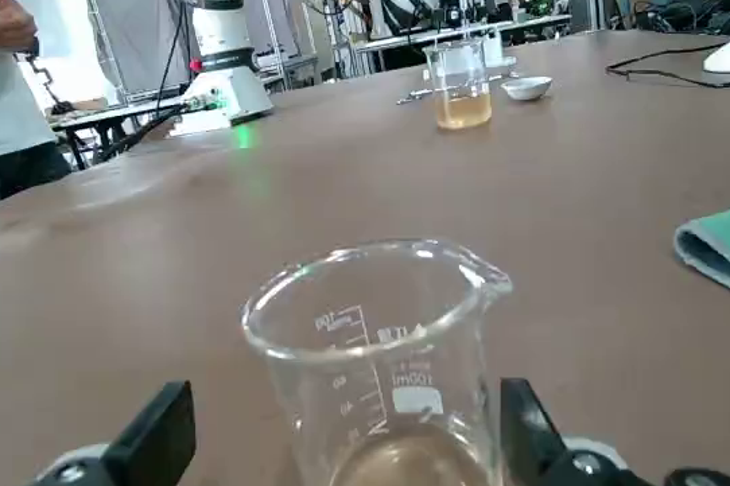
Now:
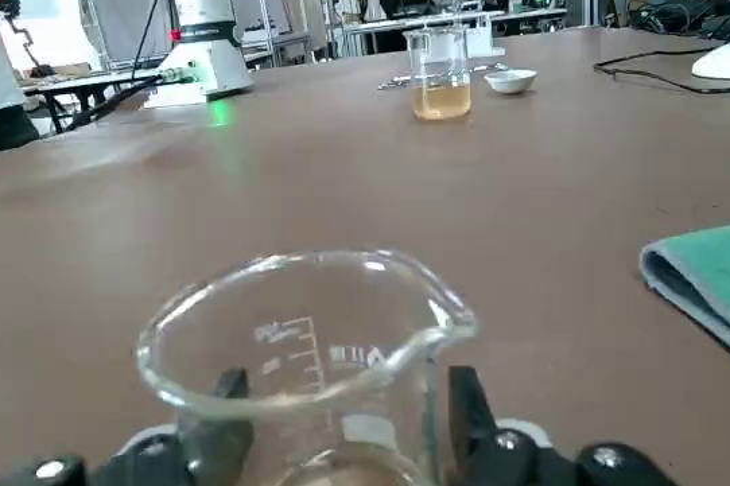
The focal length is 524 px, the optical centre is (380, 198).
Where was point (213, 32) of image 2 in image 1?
[233, 60]
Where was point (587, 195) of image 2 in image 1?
[616, 189]
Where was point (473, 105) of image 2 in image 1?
[493, 113]
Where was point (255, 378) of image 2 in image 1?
hidden
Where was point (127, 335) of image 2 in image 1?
[208, 336]
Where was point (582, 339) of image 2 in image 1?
[629, 312]
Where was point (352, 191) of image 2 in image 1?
[390, 199]
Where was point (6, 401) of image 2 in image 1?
[114, 396]
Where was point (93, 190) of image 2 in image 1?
[142, 214]
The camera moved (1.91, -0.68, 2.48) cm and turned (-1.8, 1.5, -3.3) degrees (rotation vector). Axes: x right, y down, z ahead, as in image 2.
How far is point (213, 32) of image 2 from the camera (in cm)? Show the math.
Same point in image 1: (233, 60)
Lens distortion: small
With the camera's turn undone = (233, 60) rotated by (1.8, -1.5, 3.3) degrees = (226, 32)
Parallax in x = 226 - 213 = 13 px
Pixels from centre = 226 - 380 = -154 px
Depth = (focal length * move right - pixels from centre * move ahead) / parallax = (524 * 1.91 - (-154) * 2.48) / 13 = (1000.84 - (-381.92)) / 13 = 1382.76 / 13 = 106.4 cm
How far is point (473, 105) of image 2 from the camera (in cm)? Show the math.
Same point in image 1: (493, 113)
Lens distortion: small
With the camera's turn undone = (493, 113) rotated by (1.8, -1.5, 3.3) degrees = (484, 103)
Parallax in x = 484 - 473 = 11 px
Pixels from centre = 484 - 380 = 104 px
Depth = (focal length * move right - pixels from centre * move ahead) / parallax = (524 * 1.91 - 104 * 2.48) / 11 = (1000.84 - 257.92) / 11 = 742.92 / 11 = 67.5 cm
